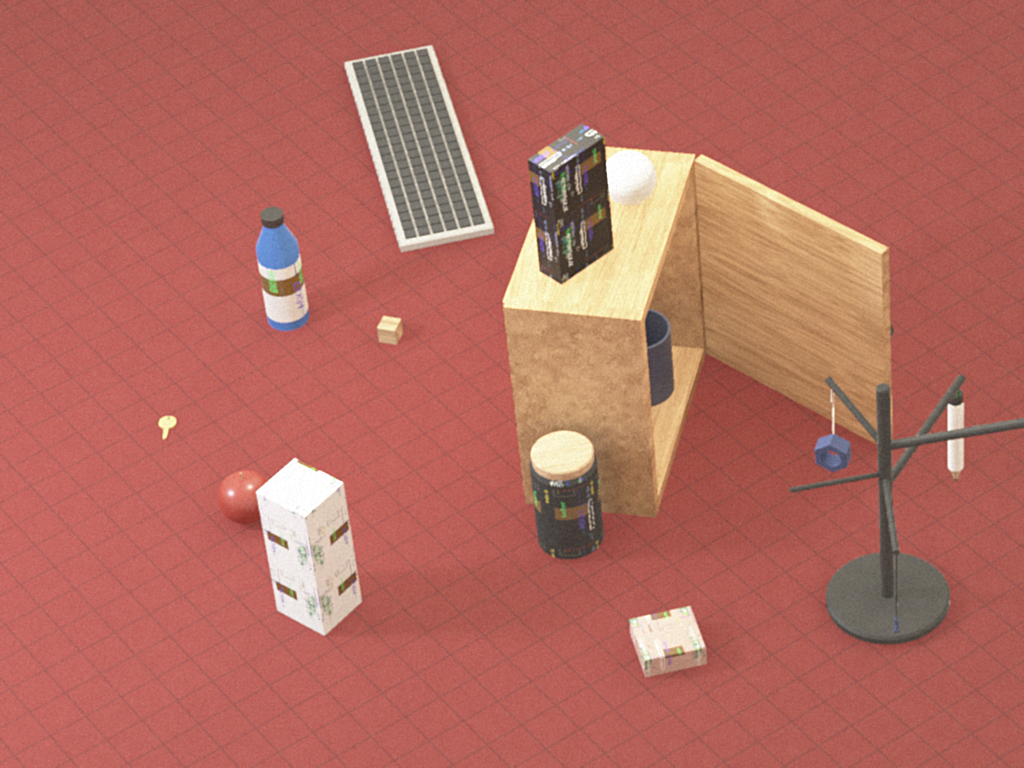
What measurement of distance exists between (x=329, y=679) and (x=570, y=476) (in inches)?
14.91

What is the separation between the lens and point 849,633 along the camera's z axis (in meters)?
4.403

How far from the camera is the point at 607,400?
176.07 inches

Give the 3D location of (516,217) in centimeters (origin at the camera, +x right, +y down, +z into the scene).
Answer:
(0.6, -22.8, 505.0)

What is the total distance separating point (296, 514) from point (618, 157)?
0.595 metres

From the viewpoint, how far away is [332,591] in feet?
14.625

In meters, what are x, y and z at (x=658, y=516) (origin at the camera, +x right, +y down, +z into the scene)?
(0.182, 0.165, 4.589)

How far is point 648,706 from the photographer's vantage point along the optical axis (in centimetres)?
435.0

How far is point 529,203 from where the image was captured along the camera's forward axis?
16.634 feet

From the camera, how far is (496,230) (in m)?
5.032

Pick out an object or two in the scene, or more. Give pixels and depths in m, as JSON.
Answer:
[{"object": "keyboard", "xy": [418, 149], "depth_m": 5.158}, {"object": "box", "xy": [309, 546], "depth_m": 4.381}]

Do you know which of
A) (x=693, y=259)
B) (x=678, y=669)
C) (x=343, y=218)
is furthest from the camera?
(x=343, y=218)

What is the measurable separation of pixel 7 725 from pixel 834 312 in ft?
3.701

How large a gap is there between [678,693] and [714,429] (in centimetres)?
46.1

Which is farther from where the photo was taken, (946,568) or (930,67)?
(930,67)

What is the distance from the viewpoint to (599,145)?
14.299ft

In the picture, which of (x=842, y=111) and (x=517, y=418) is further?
(x=842, y=111)

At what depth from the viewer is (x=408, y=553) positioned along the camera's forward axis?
4.577 m
